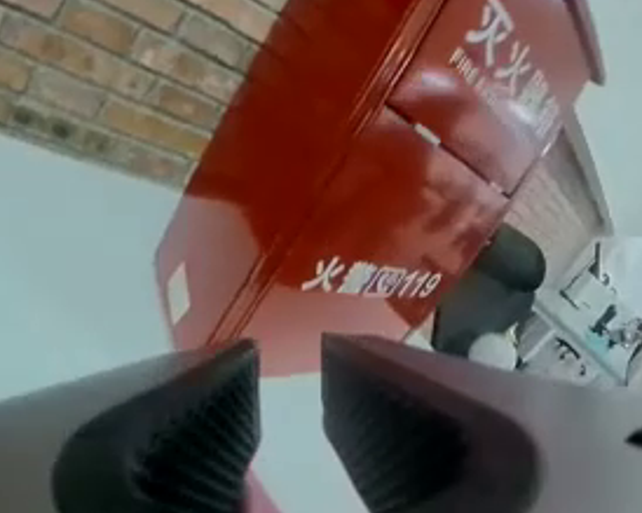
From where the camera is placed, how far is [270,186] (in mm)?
273

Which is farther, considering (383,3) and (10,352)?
(10,352)

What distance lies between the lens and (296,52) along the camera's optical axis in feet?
0.877

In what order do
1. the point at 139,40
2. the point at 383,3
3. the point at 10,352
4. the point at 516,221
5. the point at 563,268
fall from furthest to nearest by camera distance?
the point at 563,268, the point at 516,221, the point at 139,40, the point at 10,352, the point at 383,3

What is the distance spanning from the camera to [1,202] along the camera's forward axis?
32.7 centimetres

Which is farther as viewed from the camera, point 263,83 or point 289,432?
point 289,432

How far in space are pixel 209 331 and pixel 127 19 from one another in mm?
452

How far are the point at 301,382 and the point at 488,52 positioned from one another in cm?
40.4

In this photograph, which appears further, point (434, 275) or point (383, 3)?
point (434, 275)

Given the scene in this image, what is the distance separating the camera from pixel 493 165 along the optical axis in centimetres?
34.3

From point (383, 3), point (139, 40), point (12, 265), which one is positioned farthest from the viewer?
point (139, 40)

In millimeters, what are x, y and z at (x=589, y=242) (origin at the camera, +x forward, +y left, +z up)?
(2724, -2311, 9)

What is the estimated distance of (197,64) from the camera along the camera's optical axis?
483 mm

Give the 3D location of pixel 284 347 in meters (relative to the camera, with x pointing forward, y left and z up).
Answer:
(0.359, 0.035, -0.092)

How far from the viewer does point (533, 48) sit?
26.3 cm

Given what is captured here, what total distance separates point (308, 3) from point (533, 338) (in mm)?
2837

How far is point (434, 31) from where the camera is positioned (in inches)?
8.02

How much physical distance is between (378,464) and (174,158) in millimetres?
597

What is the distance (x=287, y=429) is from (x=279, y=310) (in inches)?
5.95

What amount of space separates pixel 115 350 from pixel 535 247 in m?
1.328

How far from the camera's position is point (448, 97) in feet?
0.822

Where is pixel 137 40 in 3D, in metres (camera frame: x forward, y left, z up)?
(0.413, 0.277, 0.313)

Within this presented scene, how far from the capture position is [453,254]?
0.418 m
